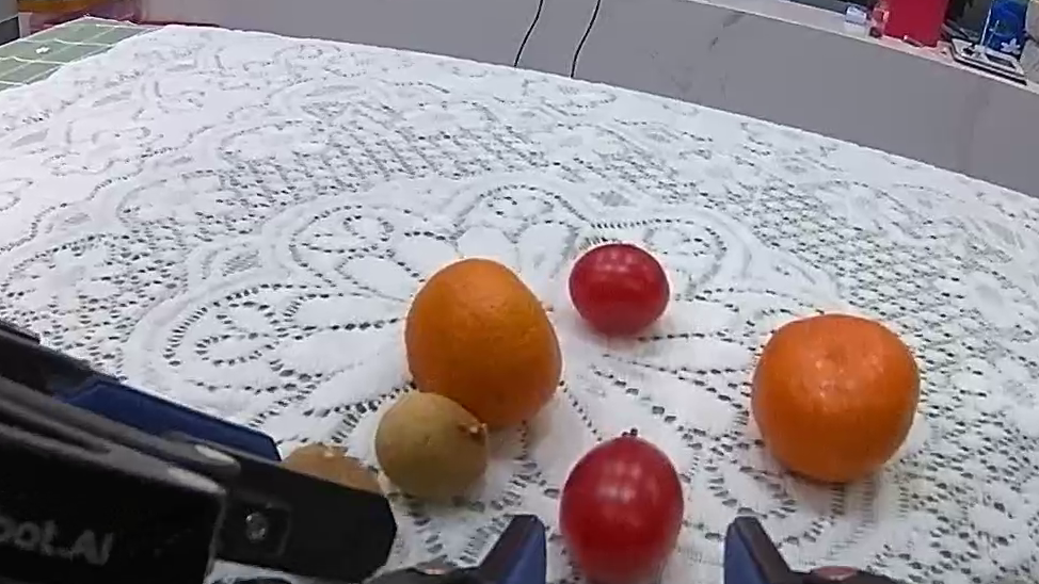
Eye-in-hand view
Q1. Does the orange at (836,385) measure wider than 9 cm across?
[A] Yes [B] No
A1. B

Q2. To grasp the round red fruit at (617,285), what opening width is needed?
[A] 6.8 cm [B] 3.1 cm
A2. B

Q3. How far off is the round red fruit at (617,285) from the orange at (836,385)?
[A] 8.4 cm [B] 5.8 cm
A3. A

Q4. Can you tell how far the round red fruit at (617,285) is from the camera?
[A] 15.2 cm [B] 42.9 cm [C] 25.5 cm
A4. C

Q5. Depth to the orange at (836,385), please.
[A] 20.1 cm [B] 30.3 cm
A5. A

